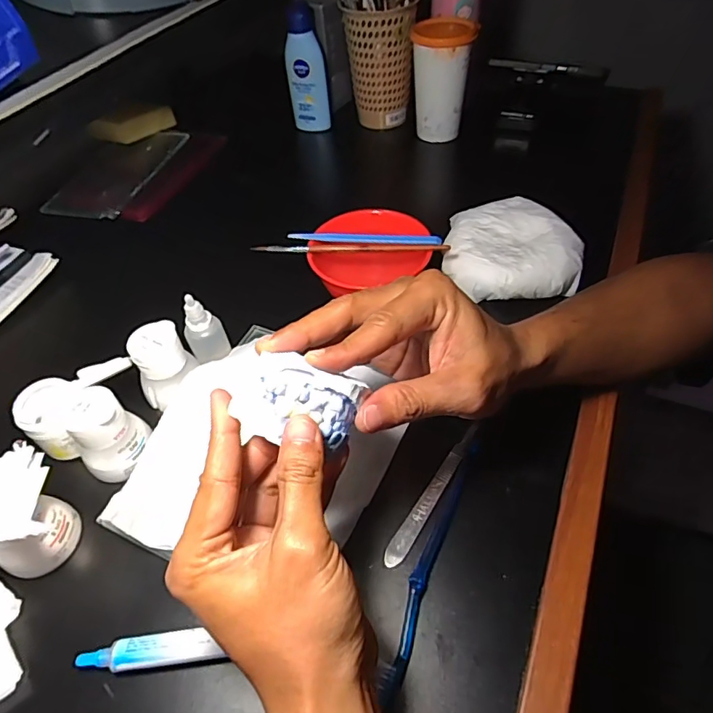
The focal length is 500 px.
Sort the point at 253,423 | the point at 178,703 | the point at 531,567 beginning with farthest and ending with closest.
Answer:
the point at 531,567, the point at 178,703, the point at 253,423

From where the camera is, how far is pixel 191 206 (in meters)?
0.627

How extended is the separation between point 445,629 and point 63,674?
229 millimetres

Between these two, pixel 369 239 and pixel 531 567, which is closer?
pixel 531 567

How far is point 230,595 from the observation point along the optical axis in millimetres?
211

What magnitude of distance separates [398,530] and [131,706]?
0.595 ft

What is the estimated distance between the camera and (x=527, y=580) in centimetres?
30.7

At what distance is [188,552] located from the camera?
0.739 feet

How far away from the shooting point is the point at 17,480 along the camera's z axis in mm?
303

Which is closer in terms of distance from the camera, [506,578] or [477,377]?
[477,377]

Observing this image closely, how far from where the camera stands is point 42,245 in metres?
0.535

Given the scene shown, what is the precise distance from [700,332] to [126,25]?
60.0 cm

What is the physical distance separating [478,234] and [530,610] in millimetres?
318

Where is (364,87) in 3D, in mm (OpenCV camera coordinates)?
(11, -351, 653)

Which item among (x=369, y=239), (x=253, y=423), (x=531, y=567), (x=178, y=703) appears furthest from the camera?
(x=369, y=239)

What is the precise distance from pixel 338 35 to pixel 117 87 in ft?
0.995

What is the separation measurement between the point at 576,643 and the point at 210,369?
307 mm

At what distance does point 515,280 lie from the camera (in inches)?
17.19

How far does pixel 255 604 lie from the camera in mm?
204

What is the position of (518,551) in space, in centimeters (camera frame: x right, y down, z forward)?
(10.3, 12.4, 31.7)

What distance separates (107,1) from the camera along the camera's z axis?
0.492m

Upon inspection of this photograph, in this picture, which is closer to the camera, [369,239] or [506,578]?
[506,578]

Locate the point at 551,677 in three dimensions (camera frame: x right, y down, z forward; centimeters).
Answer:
(10.6, 17.5, 27.3)
